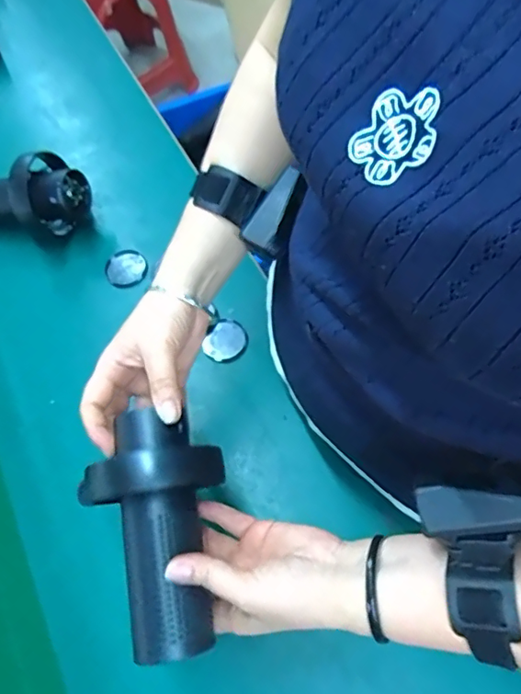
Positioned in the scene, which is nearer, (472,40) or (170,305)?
(472,40)

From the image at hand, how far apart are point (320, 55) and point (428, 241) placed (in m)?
0.10

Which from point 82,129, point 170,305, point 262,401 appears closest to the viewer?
point 170,305

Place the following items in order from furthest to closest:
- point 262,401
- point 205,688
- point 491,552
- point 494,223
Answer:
point 262,401, point 205,688, point 491,552, point 494,223

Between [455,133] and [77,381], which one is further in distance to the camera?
[77,381]

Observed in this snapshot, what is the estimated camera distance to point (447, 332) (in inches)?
7.52

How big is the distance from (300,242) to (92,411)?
0.637 ft

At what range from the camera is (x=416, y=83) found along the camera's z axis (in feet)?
0.64

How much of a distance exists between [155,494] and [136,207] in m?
0.42

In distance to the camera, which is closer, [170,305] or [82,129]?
[170,305]

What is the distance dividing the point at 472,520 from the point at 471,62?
0.23m

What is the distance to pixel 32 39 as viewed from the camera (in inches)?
34.76

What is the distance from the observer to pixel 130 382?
408mm

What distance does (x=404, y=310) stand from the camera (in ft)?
0.69

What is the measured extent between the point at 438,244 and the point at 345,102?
7.7 centimetres

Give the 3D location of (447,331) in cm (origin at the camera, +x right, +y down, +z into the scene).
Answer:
(6.8, -0.6, 19.0)

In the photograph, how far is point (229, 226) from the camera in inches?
15.96

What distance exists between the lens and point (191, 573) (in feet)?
1.10

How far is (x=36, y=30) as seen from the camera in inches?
35.18

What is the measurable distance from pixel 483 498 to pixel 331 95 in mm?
221

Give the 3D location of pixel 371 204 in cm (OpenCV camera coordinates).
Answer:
(4.4, -5.6, 20.5)

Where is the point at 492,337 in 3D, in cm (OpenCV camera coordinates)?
(7.9, -0.3, 17.7)

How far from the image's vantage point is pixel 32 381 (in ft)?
1.87
